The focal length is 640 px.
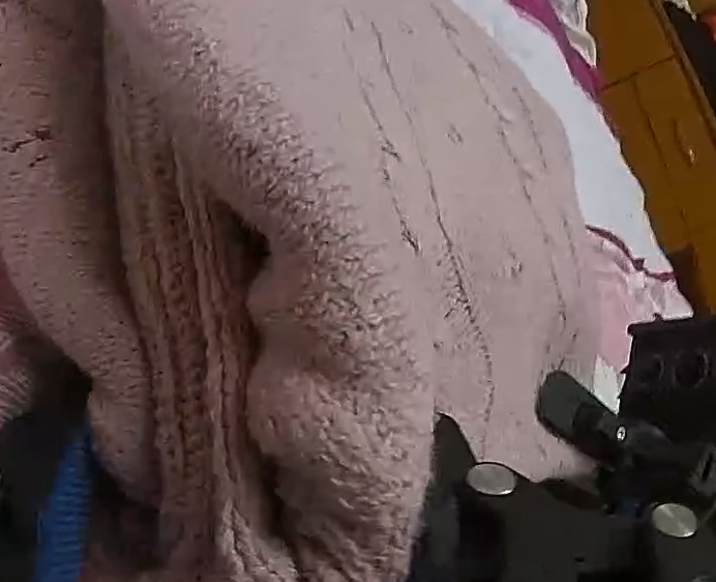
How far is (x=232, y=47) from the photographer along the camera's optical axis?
0.280 feet

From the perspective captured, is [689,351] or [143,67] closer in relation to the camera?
[143,67]

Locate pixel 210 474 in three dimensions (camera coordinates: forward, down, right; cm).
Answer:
(8.9, 2.7, -2.1)

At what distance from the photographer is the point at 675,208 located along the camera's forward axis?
1657 millimetres

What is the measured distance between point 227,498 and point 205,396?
1.5 centimetres

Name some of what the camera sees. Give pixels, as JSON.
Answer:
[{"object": "folded dusty-pink knitted sweater", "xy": [265, 79]}]

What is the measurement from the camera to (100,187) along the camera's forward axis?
93 millimetres

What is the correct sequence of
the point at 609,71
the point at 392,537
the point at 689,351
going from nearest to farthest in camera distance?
the point at 392,537 < the point at 689,351 < the point at 609,71

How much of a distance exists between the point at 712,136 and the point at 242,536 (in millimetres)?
1902

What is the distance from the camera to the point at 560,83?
542mm

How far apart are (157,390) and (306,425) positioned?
2.6 centimetres

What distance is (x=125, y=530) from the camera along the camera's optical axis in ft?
0.32

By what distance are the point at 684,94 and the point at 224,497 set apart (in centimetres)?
194.9

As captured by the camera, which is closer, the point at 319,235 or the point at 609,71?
the point at 319,235

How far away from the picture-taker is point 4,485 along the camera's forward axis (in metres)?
0.07

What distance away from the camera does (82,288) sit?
0.298 feet

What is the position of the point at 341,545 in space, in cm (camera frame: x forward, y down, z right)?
(8.1, 3.4, -0.1)

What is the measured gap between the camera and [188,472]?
3.56 inches
